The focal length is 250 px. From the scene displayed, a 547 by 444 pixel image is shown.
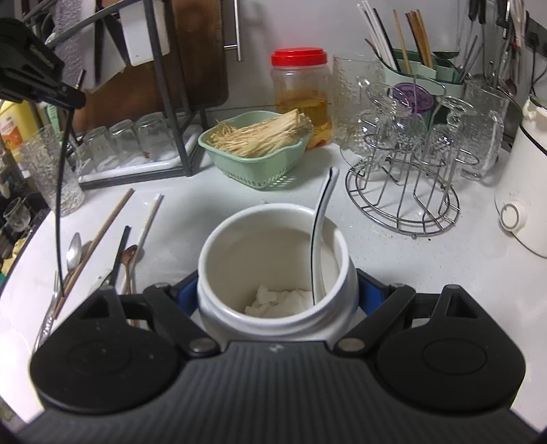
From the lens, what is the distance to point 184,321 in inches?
2.52

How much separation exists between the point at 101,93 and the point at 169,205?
297 mm

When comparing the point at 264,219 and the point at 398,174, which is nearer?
the point at 264,219

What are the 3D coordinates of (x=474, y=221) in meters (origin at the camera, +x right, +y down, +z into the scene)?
(0.272, 0.016, 0.269)

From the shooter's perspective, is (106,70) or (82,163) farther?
(82,163)

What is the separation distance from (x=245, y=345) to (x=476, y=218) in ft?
1.186

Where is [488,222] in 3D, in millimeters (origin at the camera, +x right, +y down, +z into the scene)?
(298, 18, 264)

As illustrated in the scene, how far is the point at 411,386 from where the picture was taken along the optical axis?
0.038 m

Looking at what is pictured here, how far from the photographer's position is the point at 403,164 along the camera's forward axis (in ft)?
1.075

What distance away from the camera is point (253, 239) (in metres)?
0.137

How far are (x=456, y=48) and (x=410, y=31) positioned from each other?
11.7 cm

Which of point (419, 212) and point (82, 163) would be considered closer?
point (419, 212)

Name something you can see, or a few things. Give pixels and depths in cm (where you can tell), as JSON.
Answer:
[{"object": "counter", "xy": [212, 204], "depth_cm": 33.2}, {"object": "white ceramic jar", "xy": [273, 321]}, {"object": "white spoon", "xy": [318, 222]}]

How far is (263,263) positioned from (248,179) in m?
0.196

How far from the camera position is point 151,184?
382 millimetres

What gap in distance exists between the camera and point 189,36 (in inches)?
13.15

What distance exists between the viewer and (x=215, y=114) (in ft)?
1.609

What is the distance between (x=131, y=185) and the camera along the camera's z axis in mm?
390
